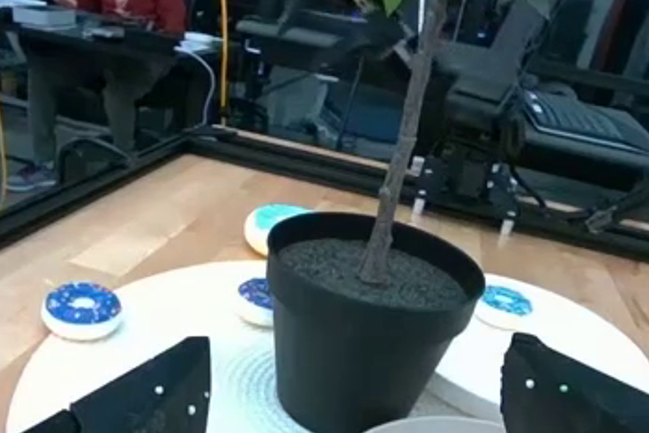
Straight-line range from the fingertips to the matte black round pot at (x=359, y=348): 0.194 m.
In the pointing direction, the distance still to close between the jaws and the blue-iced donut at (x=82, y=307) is 0.258 m.
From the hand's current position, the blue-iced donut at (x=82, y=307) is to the left.
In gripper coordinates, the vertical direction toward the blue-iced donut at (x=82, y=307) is down.
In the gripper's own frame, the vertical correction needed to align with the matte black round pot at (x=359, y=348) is 0.088 m down.
